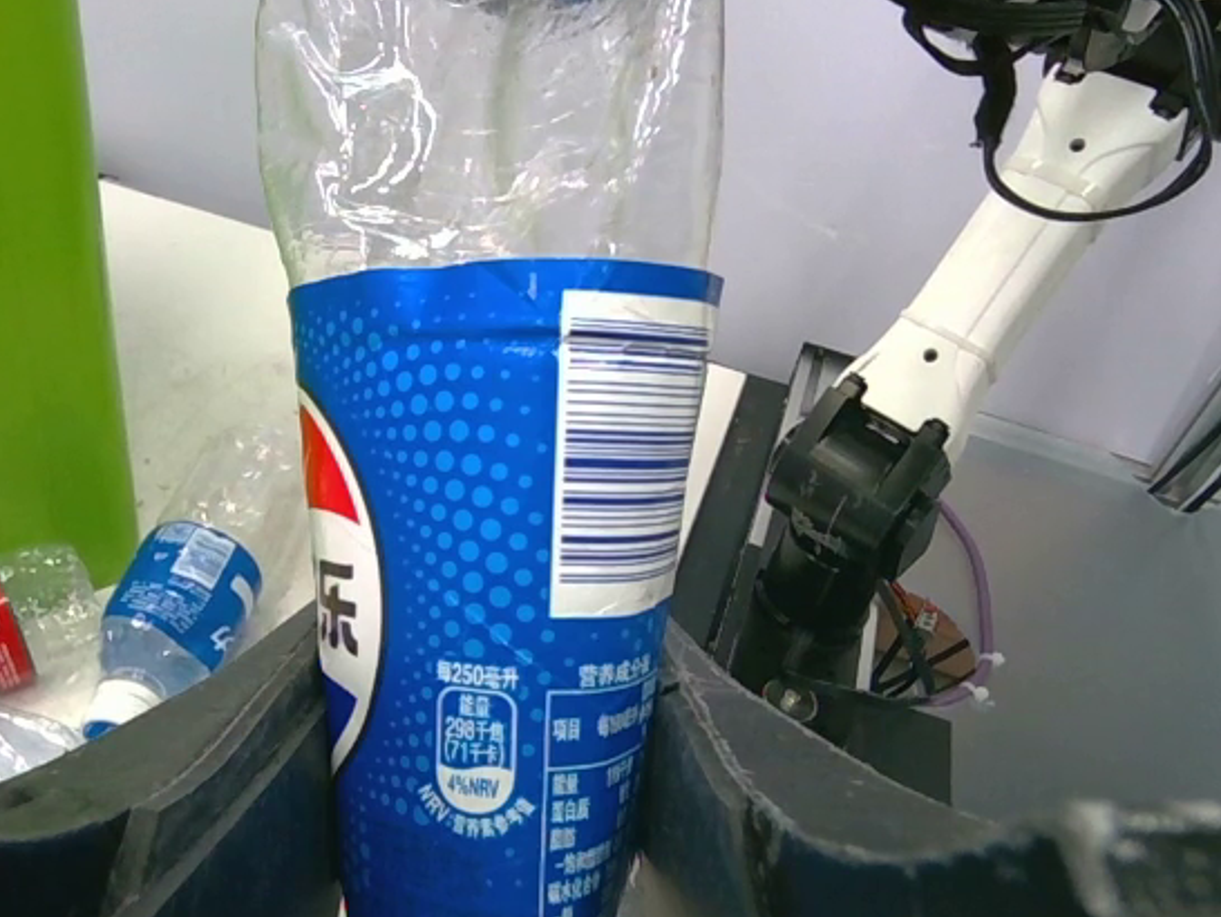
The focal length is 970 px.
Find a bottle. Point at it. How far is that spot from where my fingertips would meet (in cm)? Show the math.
Where the fingertips would meet: at (488, 621), depth: about 14.9 cm
Bottle: at (222, 553), depth: about 48.7 cm
Forward = object depth - fingertip depth = 48.7 - 14.9 = 33.8 cm
Right of the fingertips: about -14.6 cm
Down from the fingertips: about 0.5 cm
Distance = sqrt(forward^2 + right^2 + down^2) = sqrt(33.8^2 + (-14.6)^2 + 0.5^2) = 36.8 cm
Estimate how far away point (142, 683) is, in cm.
43.9
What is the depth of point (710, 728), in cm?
9.8
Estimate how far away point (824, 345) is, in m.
0.804
